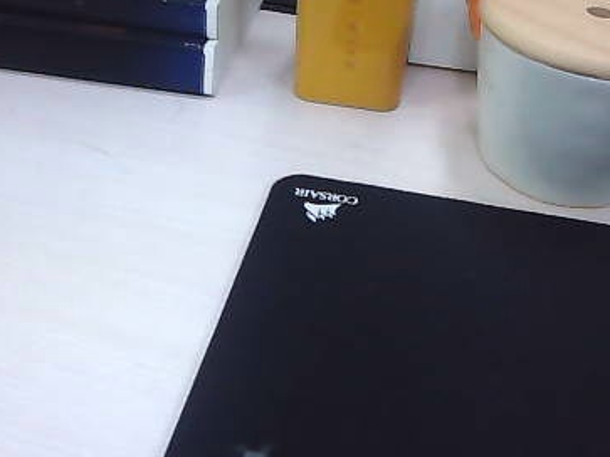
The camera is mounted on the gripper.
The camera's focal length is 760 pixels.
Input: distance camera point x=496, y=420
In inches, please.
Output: 10.1
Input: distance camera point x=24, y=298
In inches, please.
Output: 11.5
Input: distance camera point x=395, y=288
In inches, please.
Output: 11.9
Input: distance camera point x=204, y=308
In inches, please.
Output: 11.6
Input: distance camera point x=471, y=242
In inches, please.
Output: 12.8
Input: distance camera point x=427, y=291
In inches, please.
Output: 11.8
